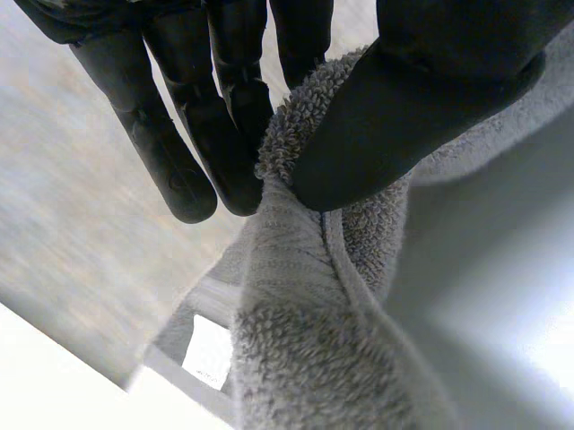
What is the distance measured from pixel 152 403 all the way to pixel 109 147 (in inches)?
15.40

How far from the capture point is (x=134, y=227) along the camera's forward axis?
23.04 inches

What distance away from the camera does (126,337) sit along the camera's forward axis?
59.8cm

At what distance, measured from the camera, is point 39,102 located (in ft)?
1.739

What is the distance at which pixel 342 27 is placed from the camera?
65.0cm

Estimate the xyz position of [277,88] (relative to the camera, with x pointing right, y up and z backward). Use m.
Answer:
(-0.018, 0.233, -0.629)

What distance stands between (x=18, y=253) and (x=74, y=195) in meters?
0.122

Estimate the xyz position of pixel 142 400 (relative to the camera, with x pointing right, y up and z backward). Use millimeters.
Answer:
(-210, -264, -503)

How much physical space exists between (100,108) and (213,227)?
260 millimetres

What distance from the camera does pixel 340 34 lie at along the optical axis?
0.650 m

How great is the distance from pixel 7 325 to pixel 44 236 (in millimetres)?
138

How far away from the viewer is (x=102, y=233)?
0.572 metres

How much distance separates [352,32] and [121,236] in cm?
55.4

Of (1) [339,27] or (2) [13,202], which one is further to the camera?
(1) [339,27]

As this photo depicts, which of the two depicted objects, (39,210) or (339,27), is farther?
(339,27)

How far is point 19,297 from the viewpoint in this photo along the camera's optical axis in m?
0.548

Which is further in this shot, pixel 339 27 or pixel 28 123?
pixel 339 27

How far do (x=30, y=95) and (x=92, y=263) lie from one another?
273 millimetres

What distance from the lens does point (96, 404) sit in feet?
1.674

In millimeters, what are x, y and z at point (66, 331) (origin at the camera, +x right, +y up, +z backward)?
(-362, -187, -571)

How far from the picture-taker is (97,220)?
0.569 metres
